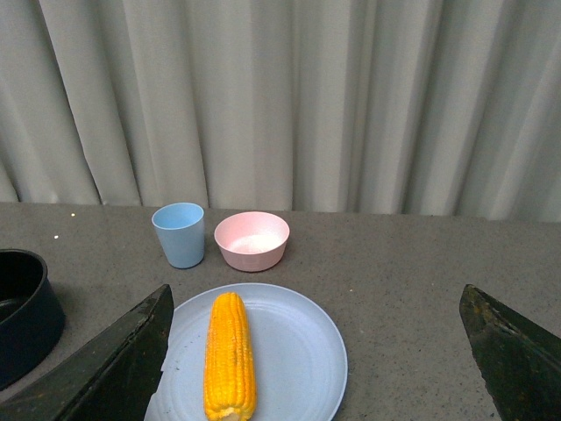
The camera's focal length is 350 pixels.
The estimated depth of point x=182, y=60 from the camera is 575 mm.
Comparing point x=362, y=328 and point x=53, y=386, the smaller distance from the camera belongs to point x=53, y=386.
Point x=252, y=341 has a depth from the camera of 426 mm.
Point x=273, y=270 and point x=182, y=60 sit about 375 mm from each other.
Judging by eye, point x=273, y=270 is 551 mm from the camera.
The estimated distance from point x=252, y=341 to point x=53, y=386 is 384 mm.
The range from the camera to point x=134, y=295 is 507 mm.
